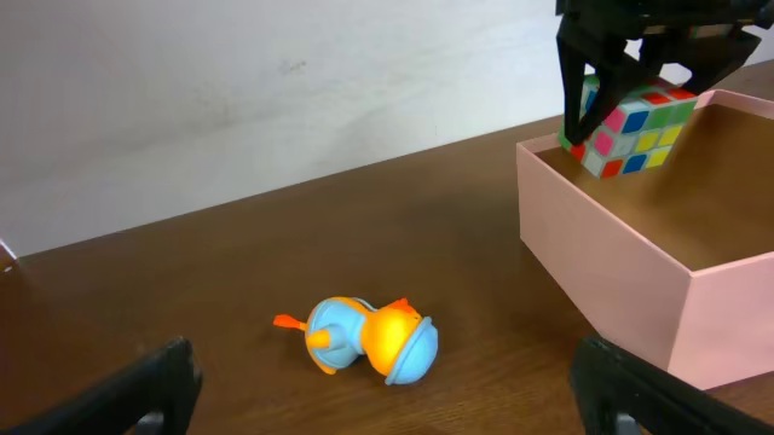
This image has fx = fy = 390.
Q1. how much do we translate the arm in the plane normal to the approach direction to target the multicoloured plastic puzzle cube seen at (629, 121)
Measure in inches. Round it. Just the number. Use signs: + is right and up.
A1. +6, +1

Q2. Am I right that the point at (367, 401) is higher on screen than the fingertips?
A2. no

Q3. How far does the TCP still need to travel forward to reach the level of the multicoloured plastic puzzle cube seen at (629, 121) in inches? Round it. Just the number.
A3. 8

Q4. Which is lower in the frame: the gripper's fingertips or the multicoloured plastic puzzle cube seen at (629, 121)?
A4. the gripper's fingertips

